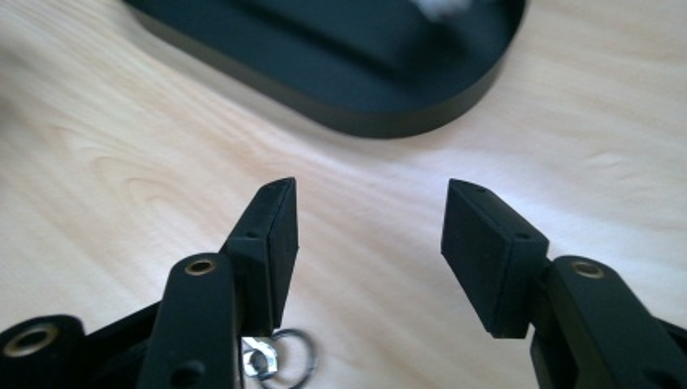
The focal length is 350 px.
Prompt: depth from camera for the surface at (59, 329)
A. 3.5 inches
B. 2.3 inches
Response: B. 2.3 inches

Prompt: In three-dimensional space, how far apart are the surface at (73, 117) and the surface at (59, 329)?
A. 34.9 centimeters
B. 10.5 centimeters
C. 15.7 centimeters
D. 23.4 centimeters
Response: D. 23.4 centimeters

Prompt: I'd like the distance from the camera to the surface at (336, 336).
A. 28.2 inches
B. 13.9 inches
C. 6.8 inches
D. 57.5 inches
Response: C. 6.8 inches

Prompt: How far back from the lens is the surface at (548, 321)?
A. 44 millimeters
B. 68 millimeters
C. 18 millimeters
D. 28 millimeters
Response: B. 68 millimeters

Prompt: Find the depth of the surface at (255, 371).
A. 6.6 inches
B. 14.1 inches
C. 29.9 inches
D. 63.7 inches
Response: A. 6.6 inches

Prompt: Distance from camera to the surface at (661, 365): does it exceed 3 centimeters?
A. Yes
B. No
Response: A. Yes

